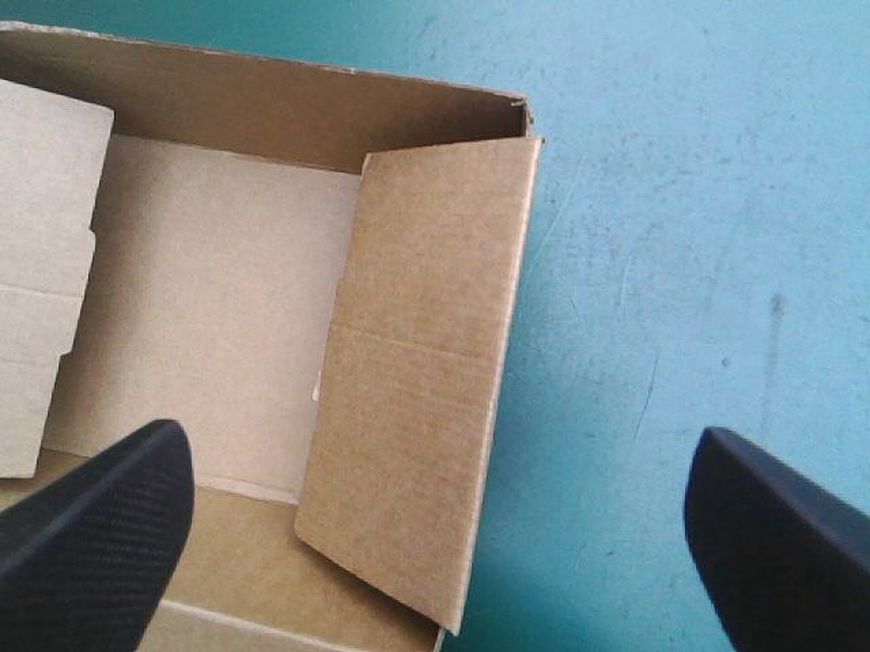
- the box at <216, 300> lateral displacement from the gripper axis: Left by 5 inches.
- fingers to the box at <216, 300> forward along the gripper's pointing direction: 9 inches.
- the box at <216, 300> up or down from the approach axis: Down.
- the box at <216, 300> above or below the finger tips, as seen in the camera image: Above.
